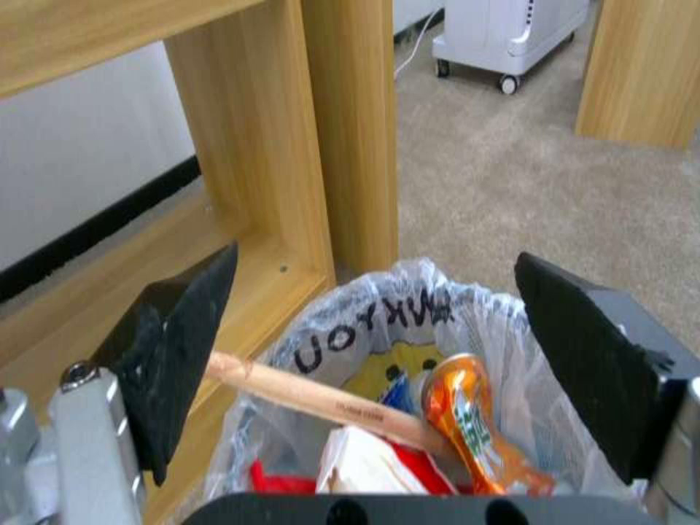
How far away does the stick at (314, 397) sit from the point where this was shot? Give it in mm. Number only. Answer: 243
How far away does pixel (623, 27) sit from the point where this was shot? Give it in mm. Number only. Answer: 818
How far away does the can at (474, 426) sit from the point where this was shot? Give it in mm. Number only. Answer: 256
